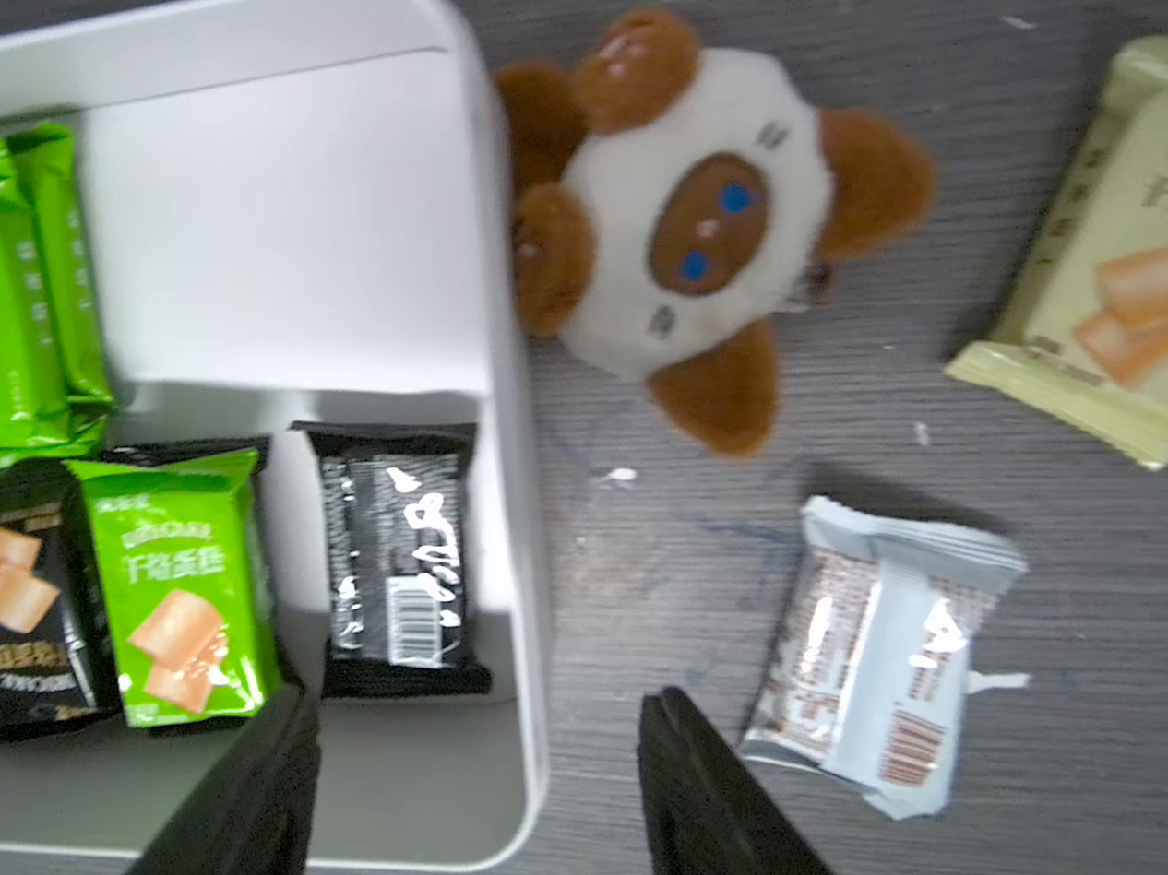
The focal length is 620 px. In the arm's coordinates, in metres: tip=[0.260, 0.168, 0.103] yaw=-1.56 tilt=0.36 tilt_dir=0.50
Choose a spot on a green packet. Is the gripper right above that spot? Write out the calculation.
Green packet: at (173, 517)
Spot straight below the gripper: (532, 593)
Offset right in the picture ≈ -0.099 m
Offset up in the picture ≈ 0.000 m
Picture right, in the arm's axes = (cos(yaw), sin(yaw)) = (cos(-1.56), sin(-1.56)) = (0.011, -1.000)
Picture up, in the arm's axes = (-sin(yaw), cos(yaw)) = (1.000, 0.011)
Move = offset right × picture right + offset up × picture up = -0.099 × (0.011, -1.000) + 0.000 × (1.000, 0.011) = (-0.001, 0.099) m
New position = tip + move = (0.260, 0.168) + (-0.001, 0.099) = (0.259, 0.267) m
Distance to move = √((-0.001)² + 0.099²) = 0.099 m
Lined up (within 0.02 m)? 0.099 ≥ 0.02, so no
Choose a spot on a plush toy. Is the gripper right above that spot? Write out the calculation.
Plush toy: at (690, 187)
Spot straight below the gripper: (532, 593)
Offset right in the picture ≈ 0.031 m
Offset up in the picture ≈ 0.079 m
Picture right, in the arm's axes = (cos(yaw), sin(yaw)) = (cos(-1.56), sin(-1.56)) = (0.011, -1.000)
Picture up, in the arm's axes = (-sin(yaw), cos(yaw)) = (1.000, 0.011)
Move = offset right × picture right + offset up × picture up = 0.031 × (0.011, -1.000) + 0.079 × (1.000, 0.011) = (0.079, -0.030) m
New position = tip + move = (0.260, 0.168) + (0.079, -0.030) = (0.339, 0.138) m
Distance to move = √(0.079² + (-0.030)²) = 0.085 m
Lined up (within 0.02 m)? 0.085 ≥ 0.02, so no
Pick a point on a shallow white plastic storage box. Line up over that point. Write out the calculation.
Shallow white plastic storage box: at (284, 118)
Spot straight below the gripper: (532, 593)
Offset right in the picture ≈ -0.079 m
Offset up in the picture ≈ 0.102 m
Picture right, in the arm's axes = (cos(yaw), sin(yaw)) = (cos(-1.56), sin(-1.56)) = (0.011, -1.000)
Picture up, in the arm's axes = (-sin(yaw), cos(yaw)) = (1.000, 0.011)
Move = offset right × picture right + offset up × picture up = -0.079 × (0.011, -1.000) + 0.102 × (1.000, 0.011) = (0.101, 0.080) m
New position = tip + move = (0.260, 0.168) + (0.101, 0.080) = (0.361, 0.248) m
Distance to move = √(0.101² + 0.080²) = 0.129 m
Lined up to begin with (within 0.02 m)? 0.129 ≥ 0.02, so no
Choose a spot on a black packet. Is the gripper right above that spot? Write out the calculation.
Black packet: at (388, 467)
Spot straight below the gripper: (532, 593)
Offset right in the picture ≈ -0.045 m
Offset up in the picture ≈ 0.010 m
Picture right, in the arm's axes = (cos(yaw), sin(yaw)) = (cos(-1.56), sin(-1.56)) = (0.011, -1.000)
Picture up, in the arm's axes = (-sin(yaw), cos(yaw)) = (1.000, 0.011)
Move = offset right × picture right + offset up × picture up = -0.045 × (0.011, -1.000) + 0.010 × (1.000, 0.011) = (0.010, 0.045) m
New position = tip + move = (0.260, 0.168) + (0.010, 0.045) = (0.270, 0.213) m
Distance to move = √(0.010² + 0.045²) = 0.046 m
Lined up (within 0.02 m)? 0.046 ≥ 0.02, so no
